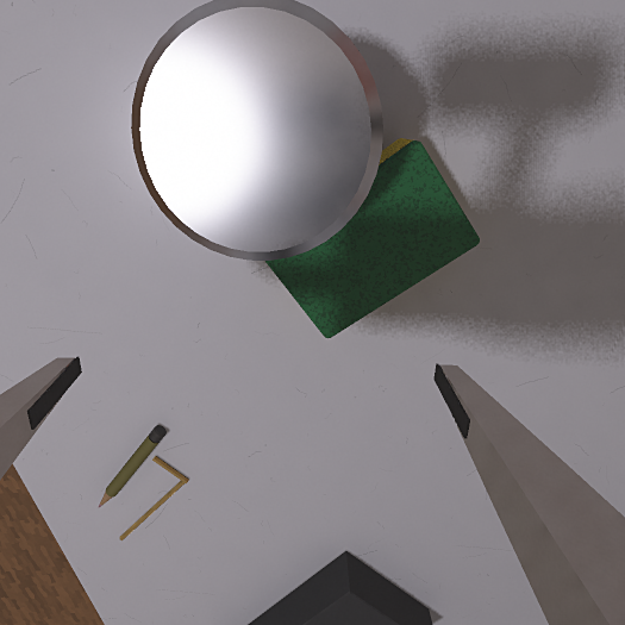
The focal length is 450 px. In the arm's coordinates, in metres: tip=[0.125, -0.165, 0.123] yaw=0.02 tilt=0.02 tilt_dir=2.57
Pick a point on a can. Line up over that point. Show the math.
Can: pixel (257, 126)
Going straight down, the gripper lands at: (278, 265)
Gap right in the image ≈ -0.003 m
Gap up in the image ≈ 0.063 m
Image right, in the arm's axes = (cos(yaw), sin(yaw)) = (cos(0.02), sin(0.02)) = (1.000, 0.020)
Image up, in the arm's axes = (-sin(yaw), cos(yaw)) = (-0.020, 1.000)
Move = gap right · image right + gap up · image up = -0.003 · (1.000, 0.020) + 0.063 · (-0.020, 1.000) = (-0.004, 0.063) m
Goal = tip + move = (0.125, -0.165) + (-0.004, 0.063) = (0.121, -0.102) m
Distance to move = √((-0.004)² + 0.063²) = 0.063 m
Lined up already (within 0.02 m)? 0.063 ≥ 0.02, so no
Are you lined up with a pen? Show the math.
Pen: pixel (133, 463)
Going straight down, the gripper lands at: (278, 265)
Gap right in the image ≈ -0.097 m
Gap up in the image ≈ -0.150 m
Image right, in the arm's axes = (cos(yaw), sin(yaw)) = (cos(0.02), sin(0.02)) = (1.000, 0.020)
Image up, in the arm's axes = (-sin(yaw), cos(yaw)) = (-0.020, 1.000)
Move = gap right · image right + gap up · image up = -0.097 · (1.000, 0.020) + (-0.150) · (-0.020, 1.000) = (-0.094, -0.152) m
Goal = tip + move = (0.125, -0.165) + (-0.094, -0.152) = (0.031, -0.317) m
Distance to move = √((-0.094)² + (-0.152)²) = 0.179 m
Lined up (within 0.02 m)? 0.179 ≥ 0.02, so no
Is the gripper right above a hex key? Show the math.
Hex key: pixel (163, 499)
Going straight down, the gripper lands at: (278, 265)
Gap right in the image ≈ -0.082 m
Gap up in the image ≈ -0.186 m
Image right, in the arm's axes = (cos(yaw), sin(yaw)) = (cos(0.02), sin(0.02)) = (1.000, 0.020)
Image up, in the arm's axes = (-sin(yaw), cos(yaw)) = (-0.020, 1.000)
Move = gap right · image right + gap up · image up = -0.082 · (1.000, 0.020) + (-0.186) · (-0.020, 1.000) = (-0.078, -0.188) m
Goal = tip + move = (0.125, -0.165) + (-0.078, -0.188) = (0.047, -0.353) m
Distance to move = √((-0.078)² + (-0.188)²) = 0.204 m
Lined up (within 0.02 m)? 0.204 ≥ 0.02, so no
